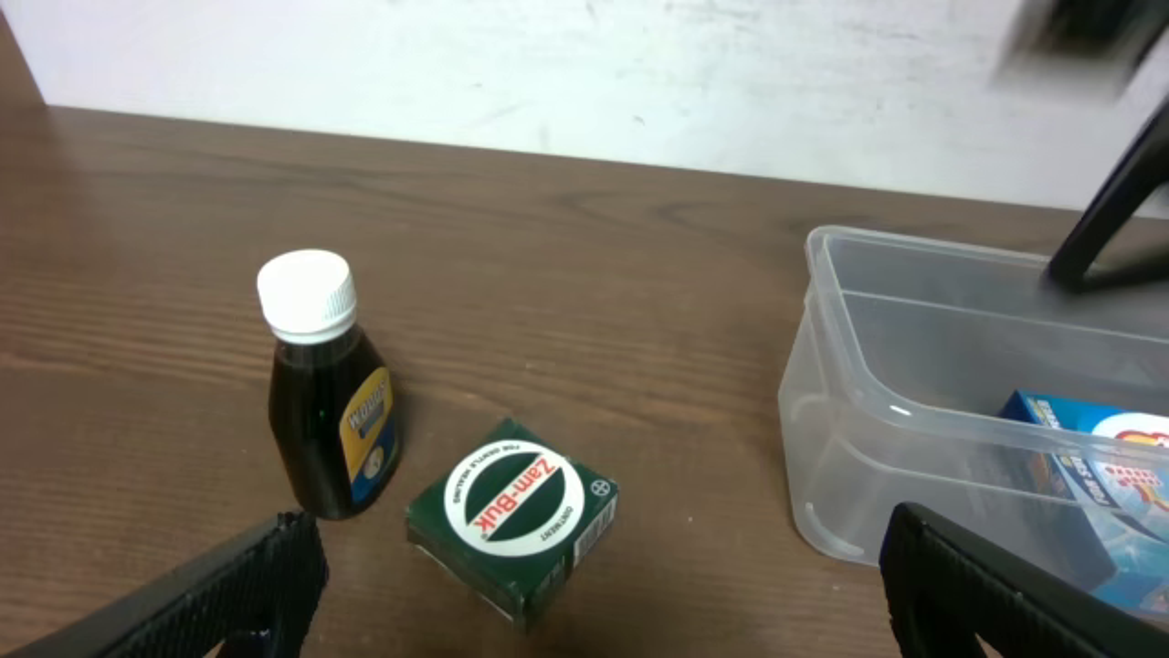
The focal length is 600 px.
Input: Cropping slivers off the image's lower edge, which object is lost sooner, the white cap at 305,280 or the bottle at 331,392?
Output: the bottle
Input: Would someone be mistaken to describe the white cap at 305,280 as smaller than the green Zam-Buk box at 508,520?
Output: no
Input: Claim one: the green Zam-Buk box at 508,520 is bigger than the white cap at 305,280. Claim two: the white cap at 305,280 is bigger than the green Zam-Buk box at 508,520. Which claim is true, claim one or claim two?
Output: claim one
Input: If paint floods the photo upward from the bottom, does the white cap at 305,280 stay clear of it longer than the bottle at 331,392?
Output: yes
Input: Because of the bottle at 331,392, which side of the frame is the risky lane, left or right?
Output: left
